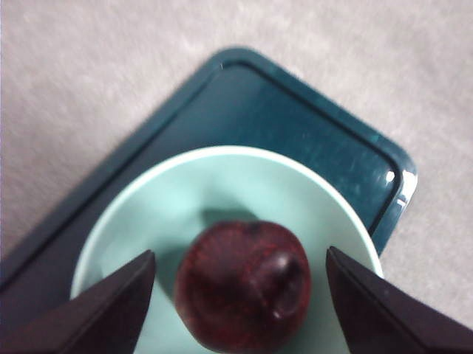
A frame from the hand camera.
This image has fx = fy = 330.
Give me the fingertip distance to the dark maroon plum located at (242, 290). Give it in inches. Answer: 0.6 inches.
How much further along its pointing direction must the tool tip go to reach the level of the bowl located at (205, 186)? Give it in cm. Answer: 5.1 centimetres.
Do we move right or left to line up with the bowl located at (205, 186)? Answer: Left.
